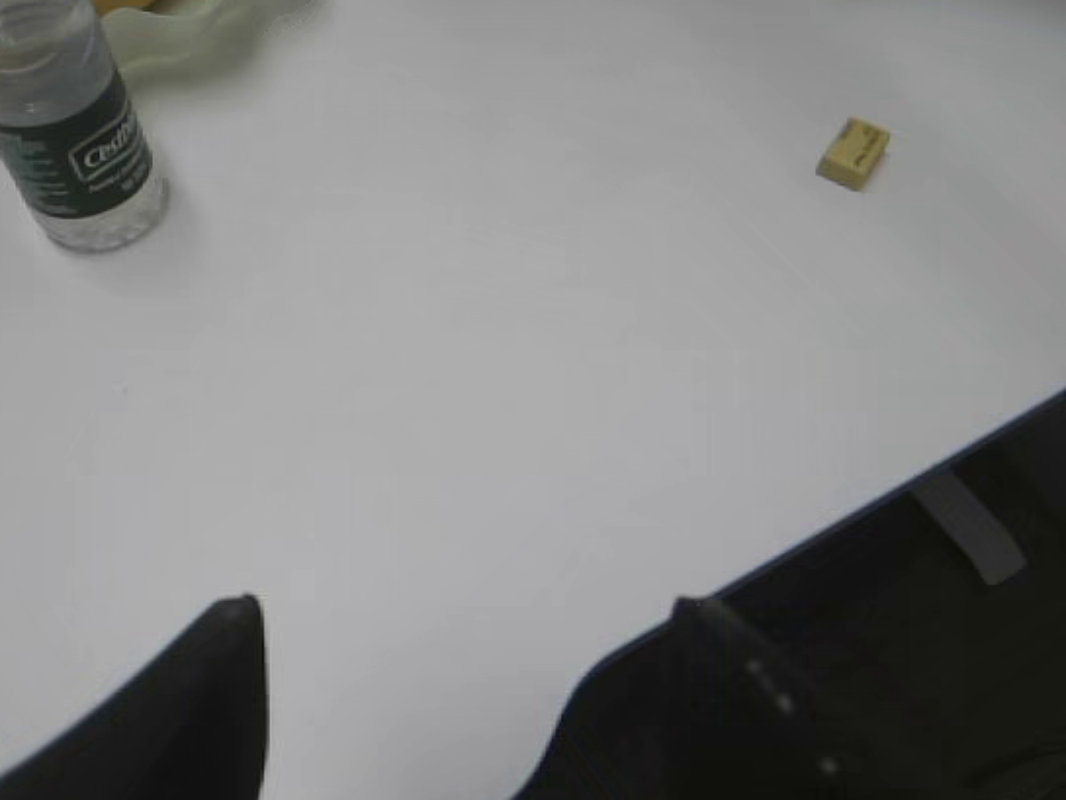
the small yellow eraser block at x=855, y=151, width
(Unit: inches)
0.8 inches
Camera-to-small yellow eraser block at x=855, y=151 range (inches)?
17.3 inches
